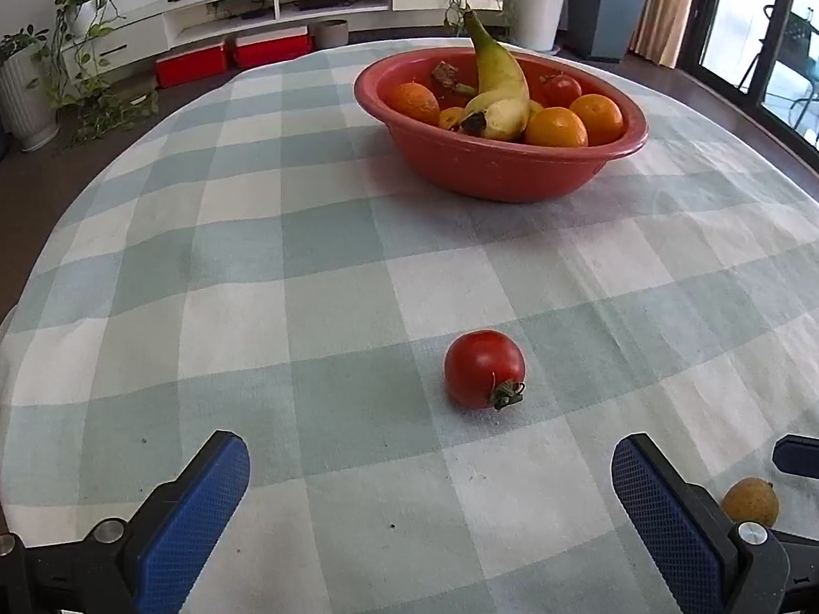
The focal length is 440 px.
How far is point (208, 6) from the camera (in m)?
1.53
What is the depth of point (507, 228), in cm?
25.3
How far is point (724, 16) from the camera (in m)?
1.75
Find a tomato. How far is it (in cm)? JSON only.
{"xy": [485, 369], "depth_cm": 16.3}
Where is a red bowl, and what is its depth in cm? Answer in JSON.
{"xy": [501, 168], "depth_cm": 22.5}
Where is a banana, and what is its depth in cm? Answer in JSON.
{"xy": [501, 82], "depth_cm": 27.6}
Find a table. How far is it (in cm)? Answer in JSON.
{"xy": [300, 254], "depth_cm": 23.4}
